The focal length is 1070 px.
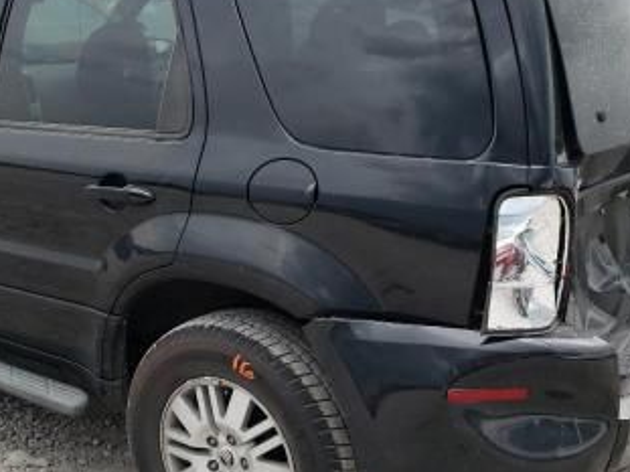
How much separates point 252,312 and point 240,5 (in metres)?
0.84

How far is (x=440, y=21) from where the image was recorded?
2618mm

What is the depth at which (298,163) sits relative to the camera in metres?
2.75

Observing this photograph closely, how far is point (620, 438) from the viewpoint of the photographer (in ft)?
8.57

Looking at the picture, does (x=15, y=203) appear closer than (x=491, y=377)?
No

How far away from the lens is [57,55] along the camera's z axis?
335 cm

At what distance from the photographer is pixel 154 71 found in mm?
3089

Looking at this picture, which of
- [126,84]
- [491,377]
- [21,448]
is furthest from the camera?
[21,448]

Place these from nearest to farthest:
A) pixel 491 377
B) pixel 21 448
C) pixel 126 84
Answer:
1. pixel 491 377
2. pixel 126 84
3. pixel 21 448

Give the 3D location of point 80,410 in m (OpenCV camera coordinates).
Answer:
(-0.75, 0.56, 3.34)

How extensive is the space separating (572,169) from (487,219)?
232mm

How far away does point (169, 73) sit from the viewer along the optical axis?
10.0 ft

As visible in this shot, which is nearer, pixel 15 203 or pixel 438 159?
pixel 438 159

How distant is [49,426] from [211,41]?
1.84 metres

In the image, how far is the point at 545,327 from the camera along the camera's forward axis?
2.59 meters

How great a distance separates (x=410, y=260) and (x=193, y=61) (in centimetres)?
87

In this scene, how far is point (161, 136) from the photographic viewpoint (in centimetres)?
302

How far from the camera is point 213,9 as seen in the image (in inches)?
117

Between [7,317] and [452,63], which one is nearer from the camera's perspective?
[452,63]

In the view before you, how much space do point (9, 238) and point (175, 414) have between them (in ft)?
2.77

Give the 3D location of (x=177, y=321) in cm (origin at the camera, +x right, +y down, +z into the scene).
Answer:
(-42, 26, 324)

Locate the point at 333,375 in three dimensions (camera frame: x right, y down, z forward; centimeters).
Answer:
(5, 36, 273)

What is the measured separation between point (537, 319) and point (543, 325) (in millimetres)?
22
